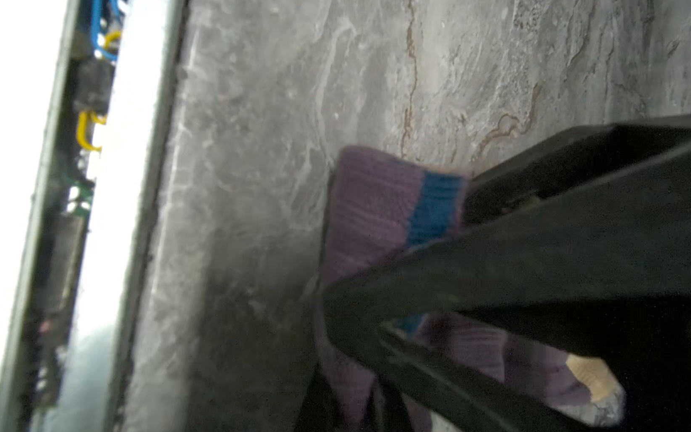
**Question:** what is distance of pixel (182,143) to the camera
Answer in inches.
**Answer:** 2.9 inches

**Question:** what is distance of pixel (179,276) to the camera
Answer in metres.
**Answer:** 0.077 metres

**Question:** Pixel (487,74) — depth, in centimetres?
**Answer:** 13.4 centimetres

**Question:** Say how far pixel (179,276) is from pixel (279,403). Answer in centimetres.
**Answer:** 5.0 centimetres

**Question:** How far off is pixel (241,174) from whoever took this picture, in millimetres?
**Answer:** 82 millimetres

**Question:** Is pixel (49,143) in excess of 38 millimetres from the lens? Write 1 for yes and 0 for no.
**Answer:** 1

